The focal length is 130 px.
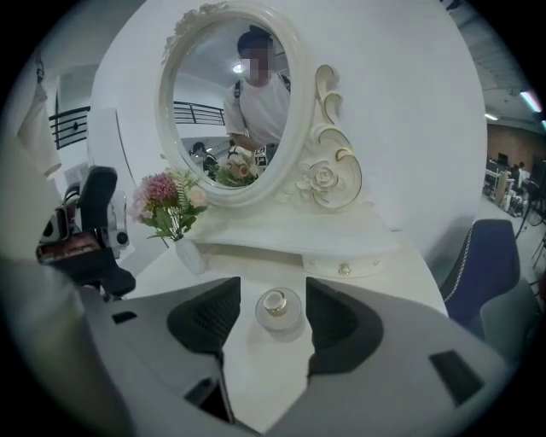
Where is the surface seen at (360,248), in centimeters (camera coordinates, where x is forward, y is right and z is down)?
(18.2, 14.1, 5.2)

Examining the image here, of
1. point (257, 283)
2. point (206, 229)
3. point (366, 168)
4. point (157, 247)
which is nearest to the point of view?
point (366, 168)

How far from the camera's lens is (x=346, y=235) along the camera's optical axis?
0.711 ft

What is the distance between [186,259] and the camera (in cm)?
31.9

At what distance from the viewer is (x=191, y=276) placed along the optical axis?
0.35 metres

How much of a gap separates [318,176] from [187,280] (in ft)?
1.52

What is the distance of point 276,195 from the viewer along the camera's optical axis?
0.32m

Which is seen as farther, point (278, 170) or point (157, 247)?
point (157, 247)

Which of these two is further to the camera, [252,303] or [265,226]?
[265,226]

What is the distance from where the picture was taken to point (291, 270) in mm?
287

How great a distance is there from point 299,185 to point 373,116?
0.21 metres

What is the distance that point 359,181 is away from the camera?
234 mm

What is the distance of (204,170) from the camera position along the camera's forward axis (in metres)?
0.43

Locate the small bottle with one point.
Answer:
(277, 309)

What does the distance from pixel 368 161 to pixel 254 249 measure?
1.210 feet

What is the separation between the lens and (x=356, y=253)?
179 millimetres

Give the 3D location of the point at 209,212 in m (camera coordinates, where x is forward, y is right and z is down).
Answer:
(0.451, -0.237, -0.017)

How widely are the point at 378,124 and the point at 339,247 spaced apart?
250 mm
